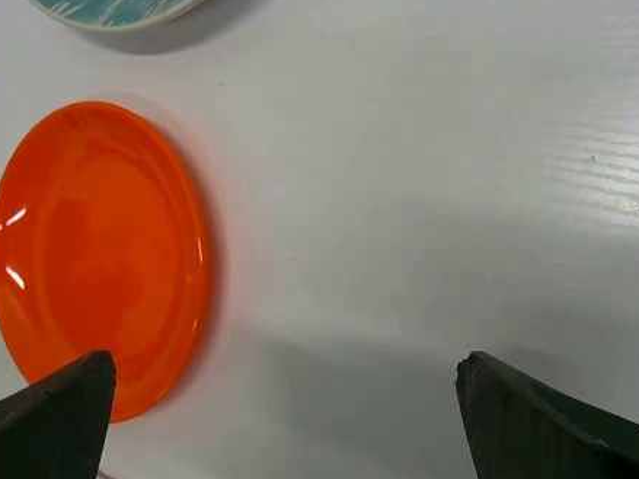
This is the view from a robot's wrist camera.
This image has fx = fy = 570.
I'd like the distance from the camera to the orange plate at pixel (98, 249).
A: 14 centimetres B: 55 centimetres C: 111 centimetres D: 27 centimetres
D
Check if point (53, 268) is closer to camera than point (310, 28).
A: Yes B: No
B
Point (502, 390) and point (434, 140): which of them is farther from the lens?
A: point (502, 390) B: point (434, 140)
B
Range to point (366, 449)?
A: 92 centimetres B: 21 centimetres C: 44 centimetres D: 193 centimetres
B
